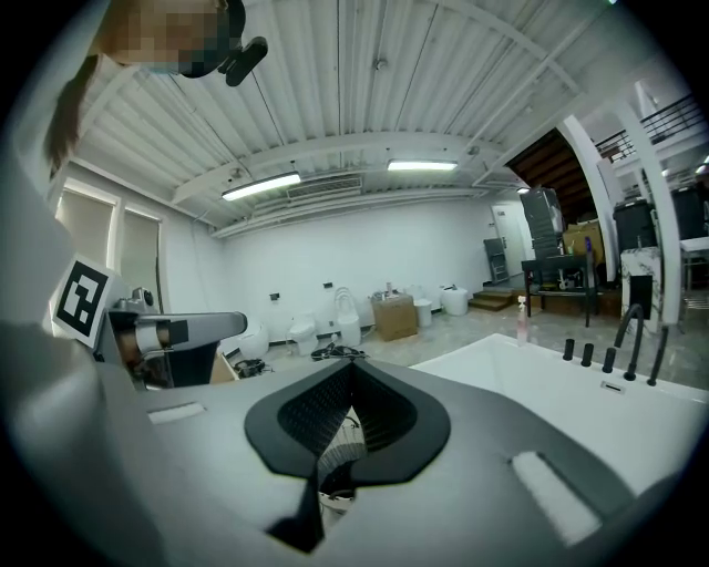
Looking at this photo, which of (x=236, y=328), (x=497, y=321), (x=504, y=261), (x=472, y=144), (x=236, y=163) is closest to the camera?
(x=236, y=328)

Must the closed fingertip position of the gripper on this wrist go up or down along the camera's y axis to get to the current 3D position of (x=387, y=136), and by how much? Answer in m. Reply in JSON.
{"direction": "up", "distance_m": 1.827}

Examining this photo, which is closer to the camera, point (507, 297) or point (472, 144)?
point (472, 144)

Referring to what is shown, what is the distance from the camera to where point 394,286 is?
3.307 meters

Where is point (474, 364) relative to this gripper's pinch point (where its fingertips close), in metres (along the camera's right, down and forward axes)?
(0.673, 0.440, 0.644)

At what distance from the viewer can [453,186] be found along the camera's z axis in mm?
3247

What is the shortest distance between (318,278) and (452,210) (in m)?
3.402

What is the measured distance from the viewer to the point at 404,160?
196.5 cm

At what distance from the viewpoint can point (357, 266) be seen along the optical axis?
3.270 metres

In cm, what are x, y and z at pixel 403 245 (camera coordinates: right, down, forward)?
(100.4, -64.7, 334.1)

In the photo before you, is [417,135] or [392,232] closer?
[417,135]

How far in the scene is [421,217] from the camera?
339.0 cm

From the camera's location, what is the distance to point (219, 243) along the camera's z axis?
2.949 meters

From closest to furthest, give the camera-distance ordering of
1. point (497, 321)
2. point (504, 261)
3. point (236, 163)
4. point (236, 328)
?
point (236, 328)
point (236, 163)
point (497, 321)
point (504, 261)

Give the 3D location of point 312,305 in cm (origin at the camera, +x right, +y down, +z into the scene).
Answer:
(-83.0, 56.3, 320.3)

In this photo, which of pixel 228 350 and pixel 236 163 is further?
pixel 228 350

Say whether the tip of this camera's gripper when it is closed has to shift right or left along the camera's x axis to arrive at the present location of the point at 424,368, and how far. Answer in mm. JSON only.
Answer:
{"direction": "right", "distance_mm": 369}

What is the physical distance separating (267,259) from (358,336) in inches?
91.55

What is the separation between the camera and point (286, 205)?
9.058ft

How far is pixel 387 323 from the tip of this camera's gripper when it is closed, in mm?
2536

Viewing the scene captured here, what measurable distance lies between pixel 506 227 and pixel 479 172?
2072 millimetres

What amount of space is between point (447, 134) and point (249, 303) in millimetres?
4579

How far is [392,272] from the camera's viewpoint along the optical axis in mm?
3310

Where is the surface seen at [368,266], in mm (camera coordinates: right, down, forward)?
(261, -203, 3283)

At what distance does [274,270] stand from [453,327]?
3.446 metres

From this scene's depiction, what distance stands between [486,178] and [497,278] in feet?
7.565

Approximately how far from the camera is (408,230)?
11.018 ft
